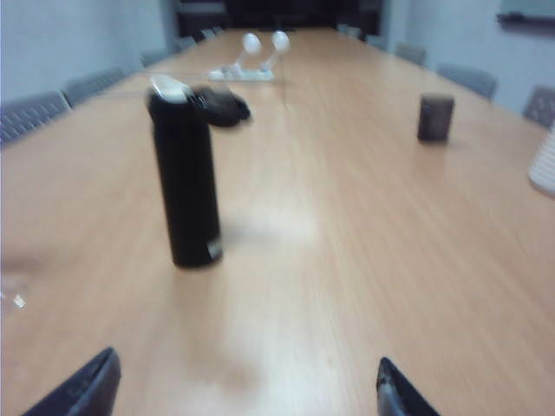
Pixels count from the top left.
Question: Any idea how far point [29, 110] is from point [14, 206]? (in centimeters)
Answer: 65.2cm

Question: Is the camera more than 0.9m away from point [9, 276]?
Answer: no

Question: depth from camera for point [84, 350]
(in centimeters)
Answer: 38.5cm

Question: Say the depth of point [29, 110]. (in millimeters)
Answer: 1192mm

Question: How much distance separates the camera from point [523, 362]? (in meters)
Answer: 0.362m

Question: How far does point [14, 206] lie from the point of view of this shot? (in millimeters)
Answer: 689mm

